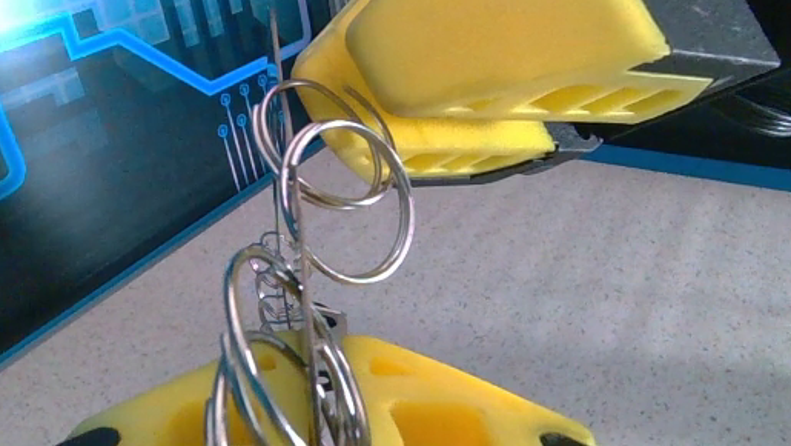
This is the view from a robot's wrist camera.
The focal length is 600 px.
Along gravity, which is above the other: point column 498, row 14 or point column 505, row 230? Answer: Point column 498, row 14
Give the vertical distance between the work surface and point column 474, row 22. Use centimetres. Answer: 36.1 cm
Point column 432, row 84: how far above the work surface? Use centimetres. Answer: 35.4 cm
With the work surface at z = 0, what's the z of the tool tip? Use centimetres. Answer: 31.3 cm
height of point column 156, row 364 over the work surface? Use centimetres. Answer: 0.0 cm
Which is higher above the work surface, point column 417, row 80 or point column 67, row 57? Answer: Point column 417, row 80
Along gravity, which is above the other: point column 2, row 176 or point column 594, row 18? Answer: Point column 594, row 18
